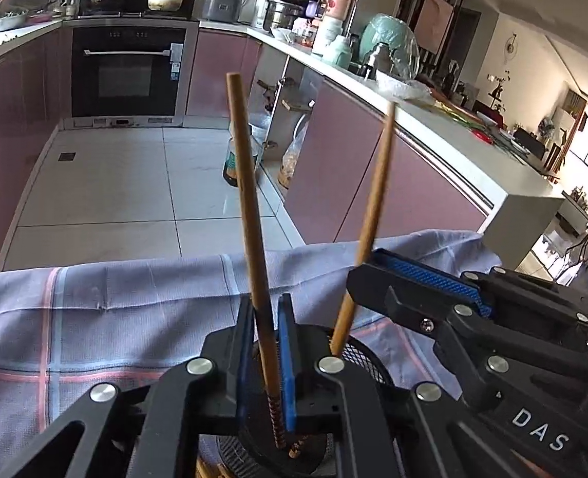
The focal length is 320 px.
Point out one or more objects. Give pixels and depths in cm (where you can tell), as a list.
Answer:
- oil bottle [230,164]
- black mesh holder [366,362]
- lilac checked cloth [7,354]: 16.5 cm
- oven [128,69]: 161.2 cm

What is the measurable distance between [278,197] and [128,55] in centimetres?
133.6

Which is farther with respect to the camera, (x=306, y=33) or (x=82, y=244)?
(x=306, y=33)

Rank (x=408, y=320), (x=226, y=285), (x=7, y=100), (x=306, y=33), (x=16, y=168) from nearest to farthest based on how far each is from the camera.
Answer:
1. (x=408, y=320)
2. (x=226, y=285)
3. (x=7, y=100)
4. (x=16, y=168)
5. (x=306, y=33)

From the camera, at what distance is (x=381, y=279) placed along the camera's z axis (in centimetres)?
13.5

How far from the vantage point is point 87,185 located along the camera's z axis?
53.86 inches

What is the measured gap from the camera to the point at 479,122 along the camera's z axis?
1.131 meters

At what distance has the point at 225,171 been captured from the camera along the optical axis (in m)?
1.674

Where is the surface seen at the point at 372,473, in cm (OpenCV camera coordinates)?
(1.8, 5.0, 5.3)

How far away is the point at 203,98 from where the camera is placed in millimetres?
1987

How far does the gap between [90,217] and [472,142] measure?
5.055ft

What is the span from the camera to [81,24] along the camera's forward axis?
49.36 inches

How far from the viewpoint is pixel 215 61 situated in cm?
182.0

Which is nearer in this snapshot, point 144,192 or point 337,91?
point 337,91

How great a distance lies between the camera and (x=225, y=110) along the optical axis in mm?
2129

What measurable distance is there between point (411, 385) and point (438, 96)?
1.417m

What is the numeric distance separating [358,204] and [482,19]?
4287 millimetres

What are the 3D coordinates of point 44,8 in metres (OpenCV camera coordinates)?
(-1.635, -1.540, 1.174)
